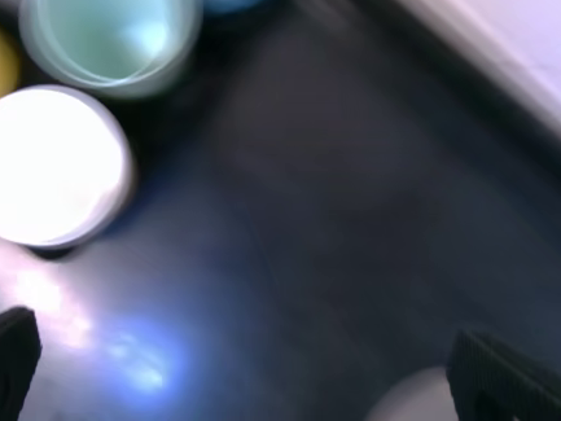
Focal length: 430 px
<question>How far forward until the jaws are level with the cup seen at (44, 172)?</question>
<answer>4.4 inches</answer>
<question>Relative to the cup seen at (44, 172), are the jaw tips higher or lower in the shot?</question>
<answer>lower</answer>
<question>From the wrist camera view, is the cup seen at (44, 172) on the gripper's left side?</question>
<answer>yep</answer>
